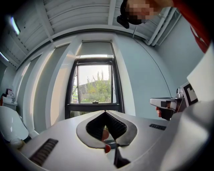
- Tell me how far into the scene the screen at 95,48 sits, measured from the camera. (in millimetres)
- 910 mm
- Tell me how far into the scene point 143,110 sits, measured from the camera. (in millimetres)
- 370 mm
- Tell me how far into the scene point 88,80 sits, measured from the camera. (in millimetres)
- 949 mm
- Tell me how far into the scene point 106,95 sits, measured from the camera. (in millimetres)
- 998 mm
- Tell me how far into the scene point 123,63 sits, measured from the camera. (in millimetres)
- 582 mm
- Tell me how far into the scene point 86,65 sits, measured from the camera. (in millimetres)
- 923 mm
